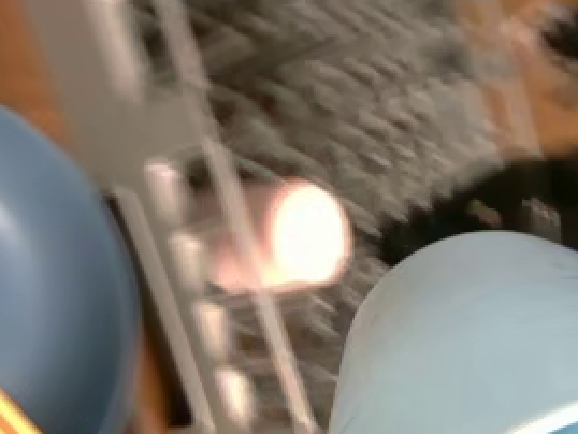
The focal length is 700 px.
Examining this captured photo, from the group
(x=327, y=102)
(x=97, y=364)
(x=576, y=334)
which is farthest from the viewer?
(x=327, y=102)

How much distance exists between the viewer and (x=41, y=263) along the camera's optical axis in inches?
14.11

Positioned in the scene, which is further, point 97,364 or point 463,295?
point 97,364

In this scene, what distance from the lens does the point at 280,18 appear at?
0.564 metres

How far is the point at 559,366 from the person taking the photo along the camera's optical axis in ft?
0.249

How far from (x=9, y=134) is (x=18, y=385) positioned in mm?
123

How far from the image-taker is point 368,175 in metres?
0.626

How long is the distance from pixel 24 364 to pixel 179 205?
4.44 inches

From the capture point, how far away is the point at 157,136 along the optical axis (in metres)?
0.367

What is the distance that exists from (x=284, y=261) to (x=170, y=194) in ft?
0.233

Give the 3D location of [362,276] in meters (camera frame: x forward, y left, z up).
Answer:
(0.581, -0.061, -0.050)

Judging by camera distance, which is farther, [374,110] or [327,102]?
[374,110]

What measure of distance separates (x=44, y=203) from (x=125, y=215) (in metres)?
0.051

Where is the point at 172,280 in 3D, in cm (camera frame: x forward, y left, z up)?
(38.5, 6.3, -3.5)

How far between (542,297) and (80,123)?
0.339 metres

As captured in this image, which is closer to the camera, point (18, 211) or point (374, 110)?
point (18, 211)

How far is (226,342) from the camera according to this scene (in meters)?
0.387

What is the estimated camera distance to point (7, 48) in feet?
1.276

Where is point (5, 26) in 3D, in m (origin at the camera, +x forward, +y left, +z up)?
(0.391, 0.155, 0.103)

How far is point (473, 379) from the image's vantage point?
82mm

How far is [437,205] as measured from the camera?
290 millimetres

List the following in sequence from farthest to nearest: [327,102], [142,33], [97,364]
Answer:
1. [327,102]
2. [142,33]
3. [97,364]

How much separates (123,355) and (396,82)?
442mm
